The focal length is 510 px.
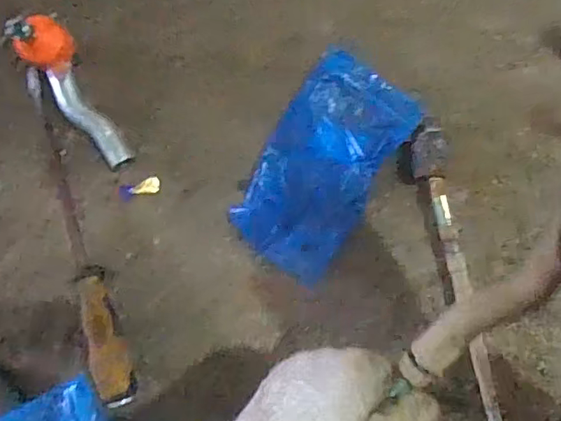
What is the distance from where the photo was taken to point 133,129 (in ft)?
1.593

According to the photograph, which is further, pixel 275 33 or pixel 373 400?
pixel 275 33

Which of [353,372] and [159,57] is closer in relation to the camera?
[353,372]

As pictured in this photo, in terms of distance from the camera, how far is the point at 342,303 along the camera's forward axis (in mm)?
461

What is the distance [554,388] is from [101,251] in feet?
1.407

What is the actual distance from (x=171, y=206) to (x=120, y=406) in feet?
0.595

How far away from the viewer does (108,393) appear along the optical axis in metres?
0.462

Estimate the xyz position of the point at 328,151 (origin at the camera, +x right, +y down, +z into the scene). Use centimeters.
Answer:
(4.4, -5.4, 46.3)

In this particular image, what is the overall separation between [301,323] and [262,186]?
13.0cm

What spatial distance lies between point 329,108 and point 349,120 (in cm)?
2.1

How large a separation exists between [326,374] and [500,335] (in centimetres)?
22.7

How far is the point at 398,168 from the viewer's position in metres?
0.459

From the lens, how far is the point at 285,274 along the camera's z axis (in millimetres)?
469

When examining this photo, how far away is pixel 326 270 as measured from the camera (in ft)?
1.524

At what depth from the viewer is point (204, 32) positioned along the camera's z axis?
48.8 centimetres

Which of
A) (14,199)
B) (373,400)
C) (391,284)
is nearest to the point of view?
(373,400)

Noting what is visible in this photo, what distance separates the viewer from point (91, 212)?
1.617 feet

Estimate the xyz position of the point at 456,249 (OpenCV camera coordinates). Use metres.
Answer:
(0.155, 0.034, 0.436)

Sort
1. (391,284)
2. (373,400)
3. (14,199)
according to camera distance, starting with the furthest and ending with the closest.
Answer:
(14,199)
(391,284)
(373,400)

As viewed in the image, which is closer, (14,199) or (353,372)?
(353,372)

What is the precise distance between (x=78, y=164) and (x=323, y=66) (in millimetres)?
246

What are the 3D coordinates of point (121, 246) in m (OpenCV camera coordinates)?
(-0.146, 0.033, 0.486)

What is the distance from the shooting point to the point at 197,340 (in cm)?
48.1
